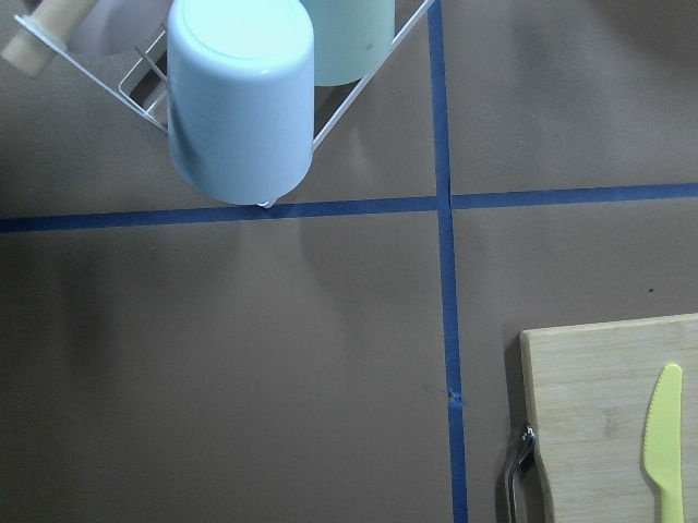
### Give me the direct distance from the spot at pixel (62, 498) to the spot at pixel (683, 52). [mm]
Around 517 mm.

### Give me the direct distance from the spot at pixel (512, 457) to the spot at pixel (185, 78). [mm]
Around 299 mm.

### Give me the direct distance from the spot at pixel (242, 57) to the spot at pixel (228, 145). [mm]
Around 40 mm.

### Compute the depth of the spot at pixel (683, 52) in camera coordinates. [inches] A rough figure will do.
Around 13 in.

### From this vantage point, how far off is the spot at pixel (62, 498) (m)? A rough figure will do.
Around 0.34 m.

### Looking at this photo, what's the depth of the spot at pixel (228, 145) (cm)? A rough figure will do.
Around 22 cm.

